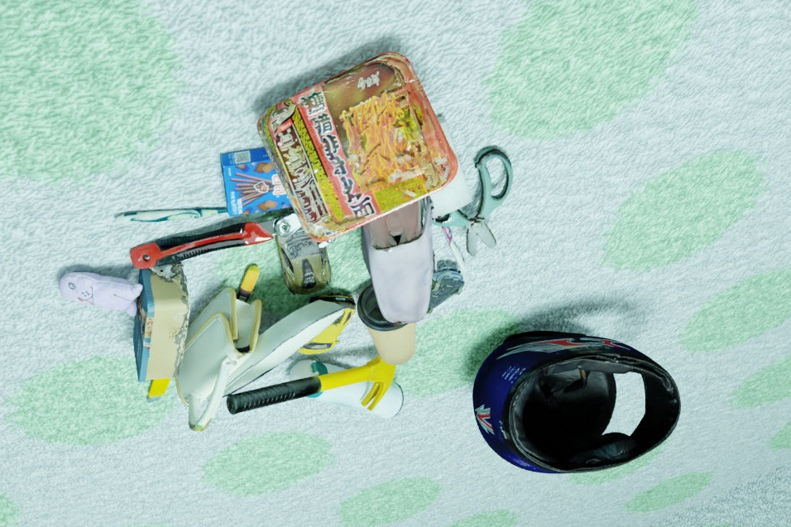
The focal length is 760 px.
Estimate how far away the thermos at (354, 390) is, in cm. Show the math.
Edge pixels: (290, 373), (402, 402)
True size across the view ≈ 20.2 cm
Size in the image = √((402 − 290)² + (402 − 373)²) = 116 px
Distance from the camera = focal length × true size ÷ size in the image = 760 × 20.2 ÷ 116 = 132.3 cm
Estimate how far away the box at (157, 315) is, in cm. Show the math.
Edge pixels: (166, 265), (157, 379)
True size across the view ≈ 15.8 cm
Size in the image = √((166 − 157)² + (379 − 265)²) = 114 px
Distance from the camera = focal length × true size ÷ size in the image = 760 × 15.8 ÷ 114 = 105.3 cm
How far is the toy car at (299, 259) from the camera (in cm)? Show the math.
Edge pixels: (292, 213), (310, 295)
True size across the view ≈ 11.5 cm
Size in the image = √((310 − 292)² + (295 − 213)²) = 84 px
Distance from the camera = focal length × true size ÷ size in the image = 760 × 11.5 ÷ 84 = 104.0 cm
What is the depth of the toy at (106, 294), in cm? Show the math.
Edge pixels: (59, 280), (136, 300)
True size across the view ≈ 10.5 cm
Size in the image = √((136 − 59)² + (300 − 280)²) = 80 px
Distance from the camera = focal length × true size ÷ size in the image = 760 × 10.5 ÷ 80 = 99.8 cm
